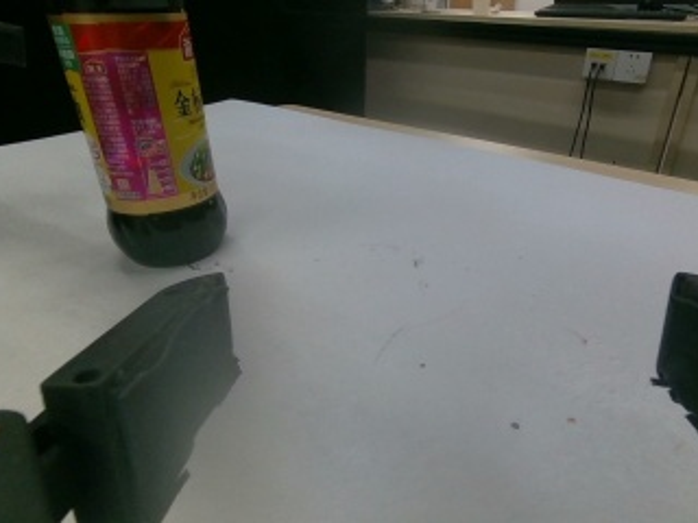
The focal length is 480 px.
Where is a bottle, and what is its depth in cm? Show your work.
Position in the image: (145, 140)
Edges: (88, 140), (204, 111)
Size in the image = √((204 − 88)² + (140 − 111)²) = 120 px
True size ≈ 5.8 cm
Depth = focal length × true size ÷ size in the image = 480 × 5.8 ÷ 120 = 23.2 cm
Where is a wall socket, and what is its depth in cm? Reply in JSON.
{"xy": [618, 66], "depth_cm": 133.0}
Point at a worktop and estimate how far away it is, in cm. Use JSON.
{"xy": [463, 284], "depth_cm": 25.8}
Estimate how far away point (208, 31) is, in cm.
114.0
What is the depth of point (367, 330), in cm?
22.3
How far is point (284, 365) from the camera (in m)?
0.20
